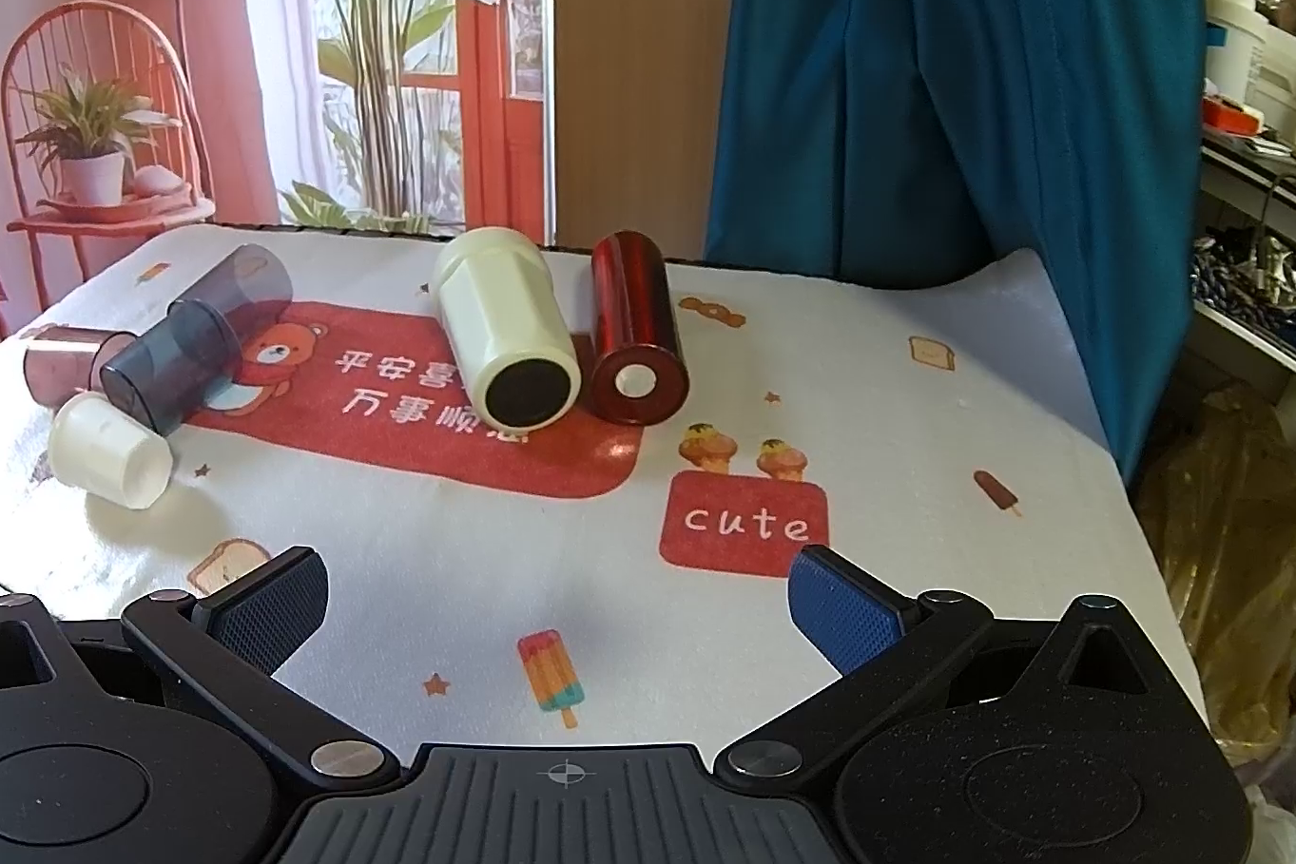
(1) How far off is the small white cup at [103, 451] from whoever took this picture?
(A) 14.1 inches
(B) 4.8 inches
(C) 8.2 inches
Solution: A
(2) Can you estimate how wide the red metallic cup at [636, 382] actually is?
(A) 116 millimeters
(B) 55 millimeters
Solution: B
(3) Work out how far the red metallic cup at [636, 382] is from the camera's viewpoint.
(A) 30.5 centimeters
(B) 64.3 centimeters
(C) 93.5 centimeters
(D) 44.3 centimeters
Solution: D
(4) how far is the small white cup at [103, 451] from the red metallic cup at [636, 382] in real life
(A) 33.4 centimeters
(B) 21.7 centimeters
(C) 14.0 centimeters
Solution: A
